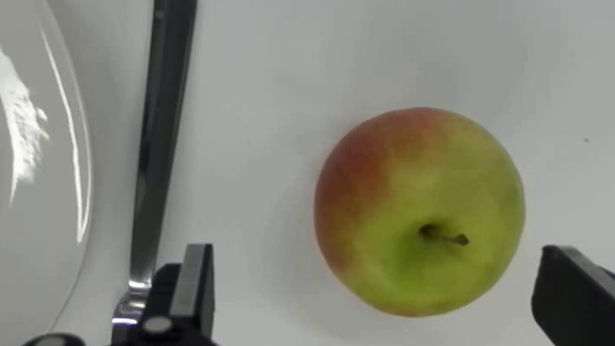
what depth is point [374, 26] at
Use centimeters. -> 22.7 cm
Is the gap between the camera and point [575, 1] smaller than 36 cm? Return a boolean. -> true
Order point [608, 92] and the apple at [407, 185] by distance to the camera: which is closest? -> the apple at [407, 185]
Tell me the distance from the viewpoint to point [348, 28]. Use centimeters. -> 22.7 cm
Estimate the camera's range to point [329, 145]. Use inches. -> 9.4 in
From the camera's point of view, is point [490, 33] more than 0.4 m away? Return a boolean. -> false
